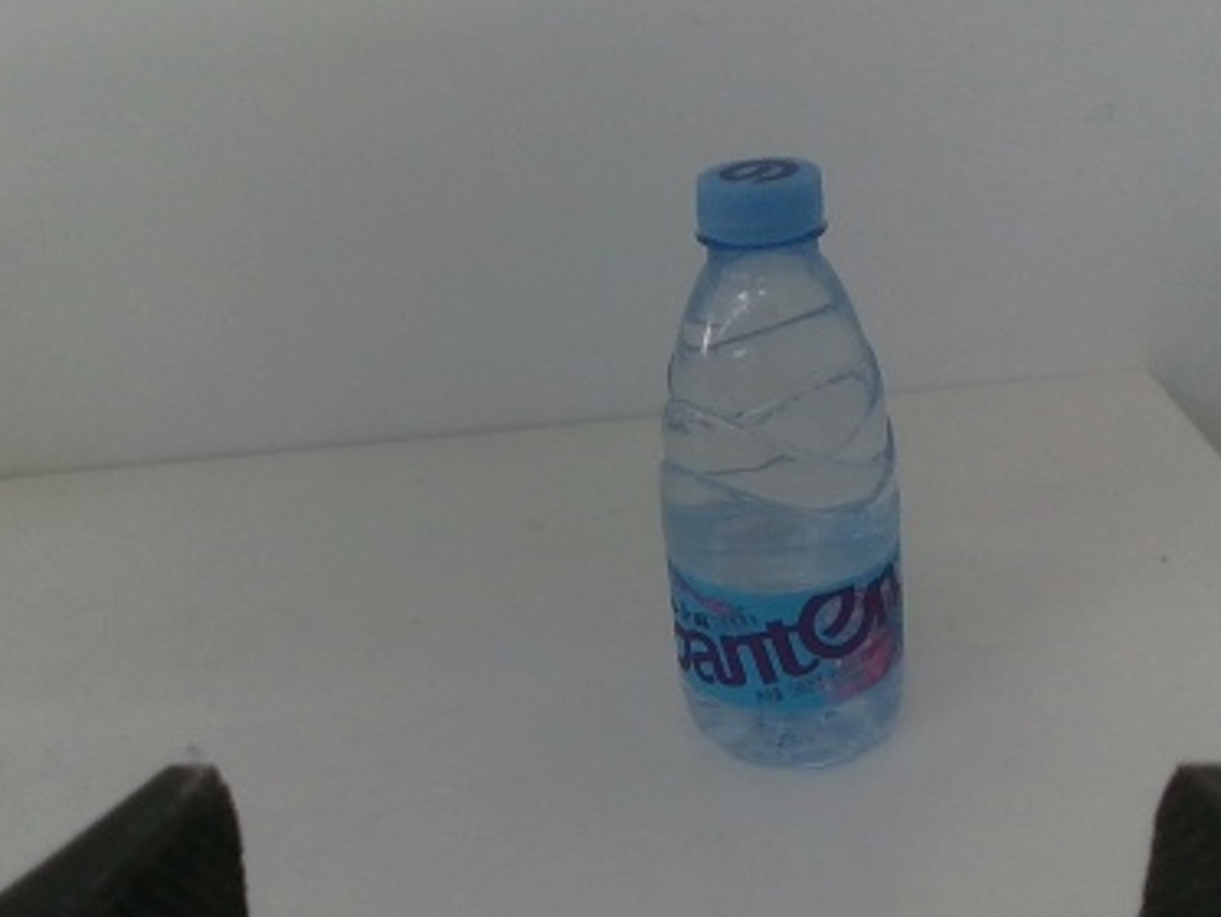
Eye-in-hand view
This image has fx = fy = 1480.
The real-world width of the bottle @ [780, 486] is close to 0.06 metres.
